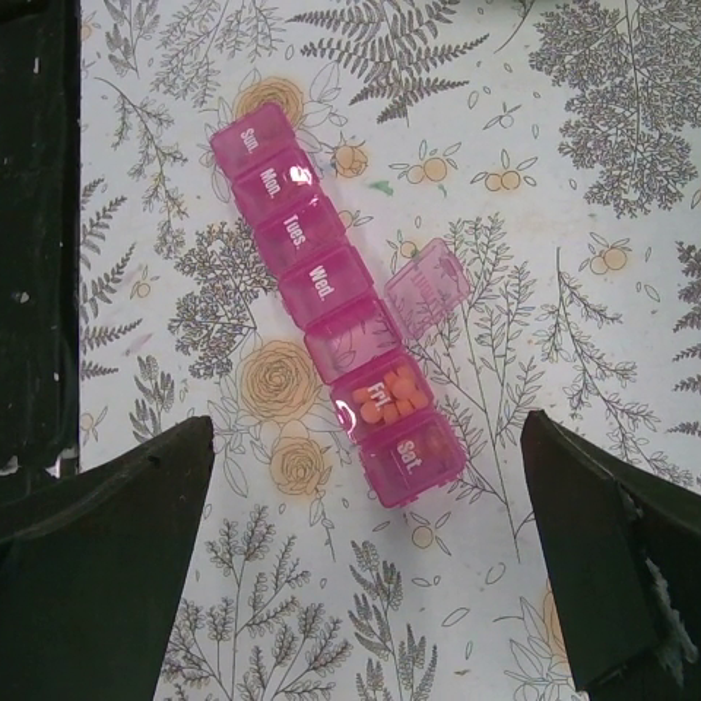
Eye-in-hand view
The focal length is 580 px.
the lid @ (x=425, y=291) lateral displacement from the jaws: right 2 centimeters
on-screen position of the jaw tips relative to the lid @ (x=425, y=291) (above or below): below
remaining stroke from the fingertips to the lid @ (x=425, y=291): 9 centimeters
